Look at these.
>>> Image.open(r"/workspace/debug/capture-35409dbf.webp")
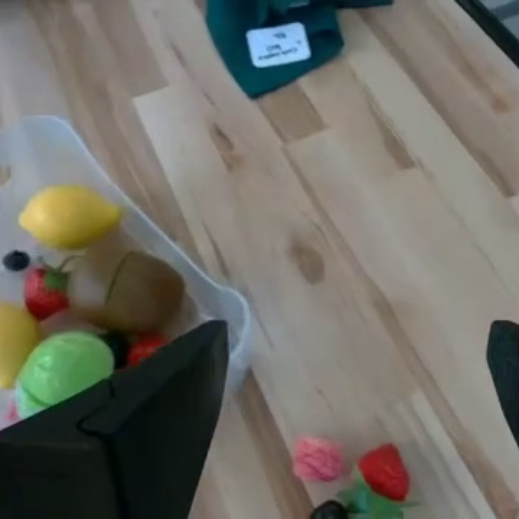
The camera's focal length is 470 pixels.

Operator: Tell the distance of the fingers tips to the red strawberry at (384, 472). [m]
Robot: 0.157 m
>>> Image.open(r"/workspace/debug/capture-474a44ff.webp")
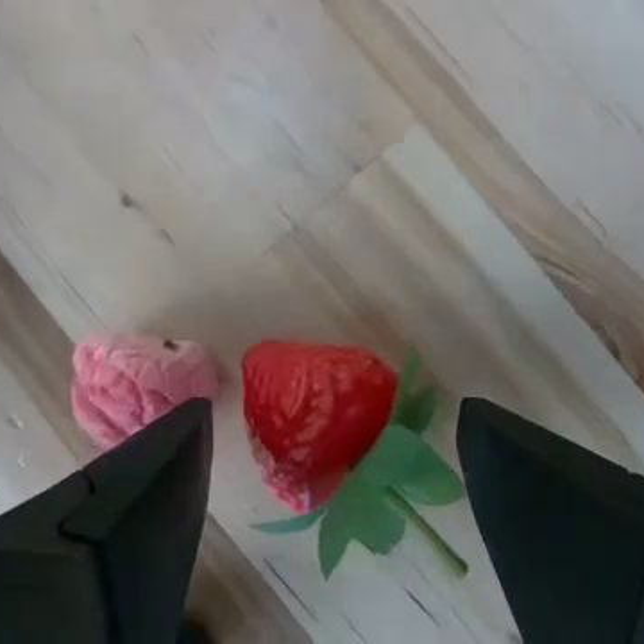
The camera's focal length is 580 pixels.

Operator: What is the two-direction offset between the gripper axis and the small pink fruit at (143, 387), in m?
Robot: 0.038 m to the left and 0.009 m up
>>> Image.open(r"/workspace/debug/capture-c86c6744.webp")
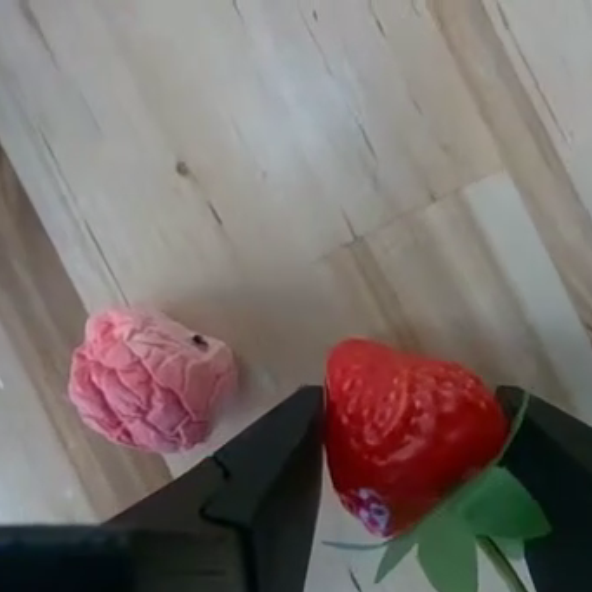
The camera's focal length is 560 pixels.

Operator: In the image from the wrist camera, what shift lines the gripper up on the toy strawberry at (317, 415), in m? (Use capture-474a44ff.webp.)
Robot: 0.006 m to the left and 0.009 m up
